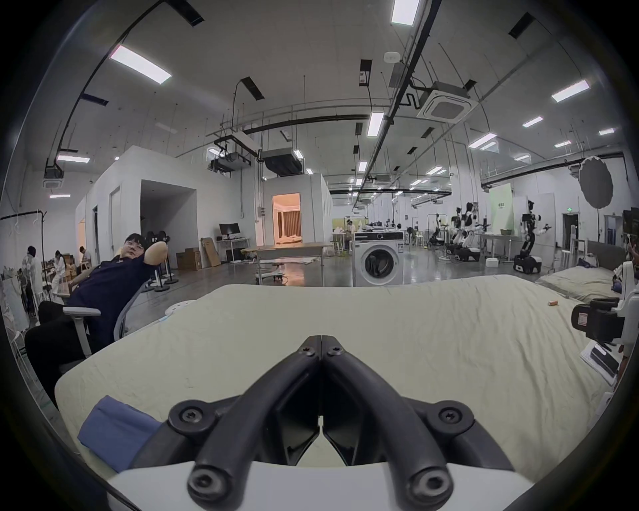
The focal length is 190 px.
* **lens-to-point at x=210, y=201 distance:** 16.6 ft
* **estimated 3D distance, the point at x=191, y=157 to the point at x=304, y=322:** 31.2 ft
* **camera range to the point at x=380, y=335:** 1.7 ft
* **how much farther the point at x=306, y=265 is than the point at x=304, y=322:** 14.6 ft
